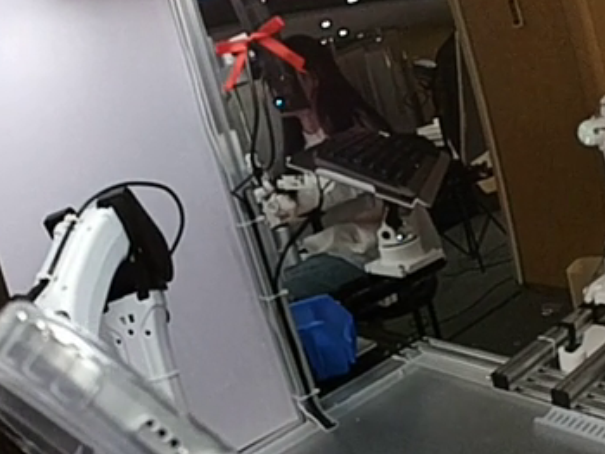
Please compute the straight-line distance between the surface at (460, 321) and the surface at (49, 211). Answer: 2543 millimeters
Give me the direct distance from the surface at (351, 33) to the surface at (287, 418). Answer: 3731 millimeters
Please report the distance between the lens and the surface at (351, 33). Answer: 4158 millimeters
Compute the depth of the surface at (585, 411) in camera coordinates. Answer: 674 millimeters
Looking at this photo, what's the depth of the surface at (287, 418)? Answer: 878 millimeters
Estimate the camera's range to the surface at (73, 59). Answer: 717 millimeters
